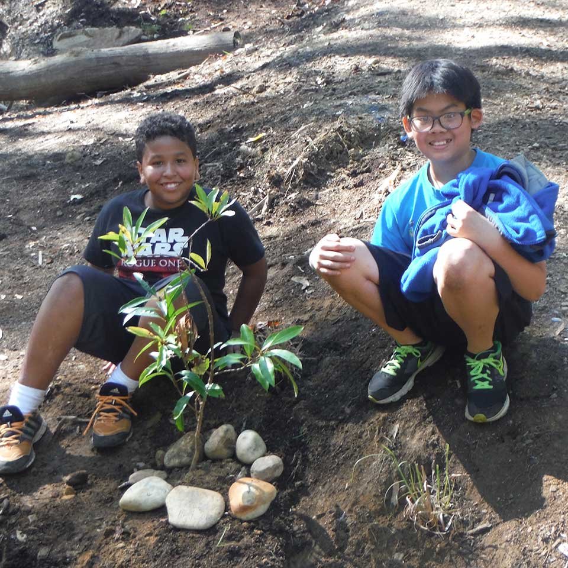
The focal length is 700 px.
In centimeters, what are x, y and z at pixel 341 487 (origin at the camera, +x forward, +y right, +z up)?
(265, 22, -77)

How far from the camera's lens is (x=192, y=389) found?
3.11 meters

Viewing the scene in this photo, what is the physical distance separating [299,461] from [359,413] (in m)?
0.31

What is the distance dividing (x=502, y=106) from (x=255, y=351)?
322cm

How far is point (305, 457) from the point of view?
2789mm

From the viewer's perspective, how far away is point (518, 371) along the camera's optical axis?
2.79m

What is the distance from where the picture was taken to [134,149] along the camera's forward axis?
6.12 meters

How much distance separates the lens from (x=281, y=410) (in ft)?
9.84

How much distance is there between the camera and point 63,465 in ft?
9.51

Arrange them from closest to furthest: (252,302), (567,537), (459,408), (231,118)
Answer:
(567,537), (459,408), (252,302), (231,118)

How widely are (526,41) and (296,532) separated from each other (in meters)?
5.81

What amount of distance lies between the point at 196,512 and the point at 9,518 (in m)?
0.72

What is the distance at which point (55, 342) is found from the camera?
290cm

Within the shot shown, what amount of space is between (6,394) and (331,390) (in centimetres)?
160

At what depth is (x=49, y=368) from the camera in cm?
292

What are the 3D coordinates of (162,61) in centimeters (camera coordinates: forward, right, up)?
(834, -145, 266)

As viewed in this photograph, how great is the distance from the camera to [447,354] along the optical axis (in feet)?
9.63

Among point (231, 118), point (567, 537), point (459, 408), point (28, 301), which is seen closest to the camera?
point (567, 537)

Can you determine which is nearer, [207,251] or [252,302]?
[207,251]

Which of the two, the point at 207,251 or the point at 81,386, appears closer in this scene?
the point at 207,251

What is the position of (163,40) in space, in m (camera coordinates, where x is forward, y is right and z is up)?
(8.77, -1.52, 3.06)

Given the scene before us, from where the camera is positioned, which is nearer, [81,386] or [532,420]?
[532,420]

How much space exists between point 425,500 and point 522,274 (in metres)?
0.86
